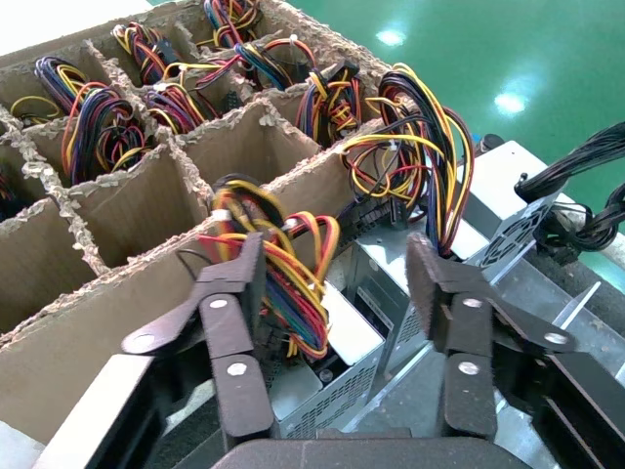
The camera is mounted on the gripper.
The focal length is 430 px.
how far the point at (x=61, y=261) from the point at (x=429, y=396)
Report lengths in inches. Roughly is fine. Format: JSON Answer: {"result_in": 14}
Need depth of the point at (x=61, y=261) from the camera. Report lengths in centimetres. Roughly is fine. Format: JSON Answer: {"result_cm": 33}
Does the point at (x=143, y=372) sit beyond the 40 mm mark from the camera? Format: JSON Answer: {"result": true}
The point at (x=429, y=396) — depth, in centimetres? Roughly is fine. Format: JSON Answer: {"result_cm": 41}
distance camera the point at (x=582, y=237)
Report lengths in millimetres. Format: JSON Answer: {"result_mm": 419}
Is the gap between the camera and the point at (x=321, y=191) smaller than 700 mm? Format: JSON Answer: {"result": true}
